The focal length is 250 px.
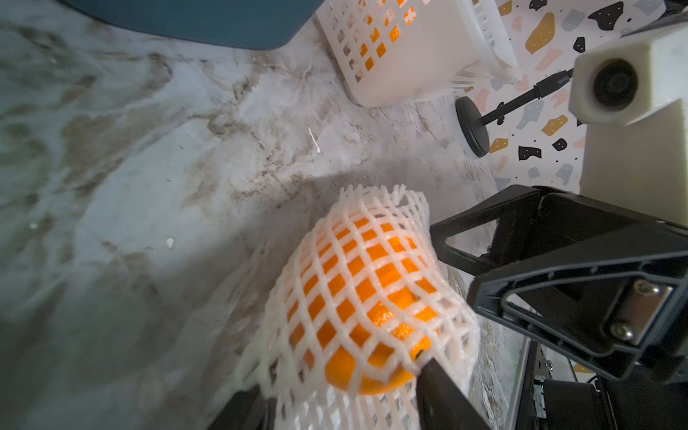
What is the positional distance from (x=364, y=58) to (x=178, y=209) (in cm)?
15.6

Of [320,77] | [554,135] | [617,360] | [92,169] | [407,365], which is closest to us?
[407,365]

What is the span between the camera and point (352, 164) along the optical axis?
0.650 feet

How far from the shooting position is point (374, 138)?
0.759 feet

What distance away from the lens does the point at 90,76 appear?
0.323ft

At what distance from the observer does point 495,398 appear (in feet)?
0.85

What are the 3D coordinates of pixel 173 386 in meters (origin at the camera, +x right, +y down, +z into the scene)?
(-0.060, 0.057, 0.089)

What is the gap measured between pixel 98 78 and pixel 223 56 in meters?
0.06

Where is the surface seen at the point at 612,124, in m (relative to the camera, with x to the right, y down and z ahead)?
(0.125, -0.039, 0.119)

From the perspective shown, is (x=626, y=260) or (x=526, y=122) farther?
(x=526, y=122)

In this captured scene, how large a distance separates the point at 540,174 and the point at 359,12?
53.8 centimetres

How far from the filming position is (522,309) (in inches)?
4.54

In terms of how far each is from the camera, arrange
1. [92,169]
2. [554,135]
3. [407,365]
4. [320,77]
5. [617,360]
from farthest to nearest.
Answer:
[554,135], [320,77], [617,360], [92,169], [407,365]

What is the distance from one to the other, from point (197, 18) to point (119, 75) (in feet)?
0.13

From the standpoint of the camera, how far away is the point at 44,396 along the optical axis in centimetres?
7.0

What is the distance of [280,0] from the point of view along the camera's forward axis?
124 mm

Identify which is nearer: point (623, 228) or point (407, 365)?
point (407, 365)

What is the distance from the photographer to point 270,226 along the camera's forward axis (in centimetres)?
13.4

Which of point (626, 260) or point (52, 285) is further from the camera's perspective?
point (626, 260)

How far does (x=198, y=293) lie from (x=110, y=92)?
0.268 ft

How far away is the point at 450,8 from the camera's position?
13.1 centimetres

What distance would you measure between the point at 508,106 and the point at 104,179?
543 mm

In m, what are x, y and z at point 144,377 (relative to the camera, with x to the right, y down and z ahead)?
(-0.067, 0.051, 0.085)
